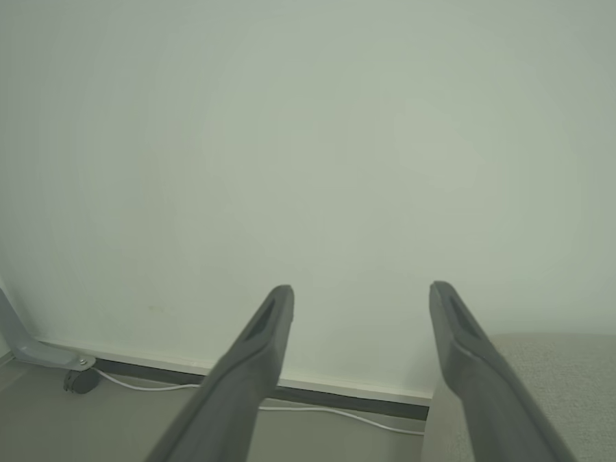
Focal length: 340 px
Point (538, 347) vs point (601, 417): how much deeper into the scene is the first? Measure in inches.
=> 4.2
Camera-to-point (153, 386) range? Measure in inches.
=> 32.0
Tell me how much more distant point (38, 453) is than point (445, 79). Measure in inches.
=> 9.8
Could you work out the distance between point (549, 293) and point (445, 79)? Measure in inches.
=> 14.1
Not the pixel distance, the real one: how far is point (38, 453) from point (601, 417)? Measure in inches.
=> 36.7
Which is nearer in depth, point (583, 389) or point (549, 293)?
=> point (583, 389)
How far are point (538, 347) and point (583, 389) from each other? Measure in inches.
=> 3.0
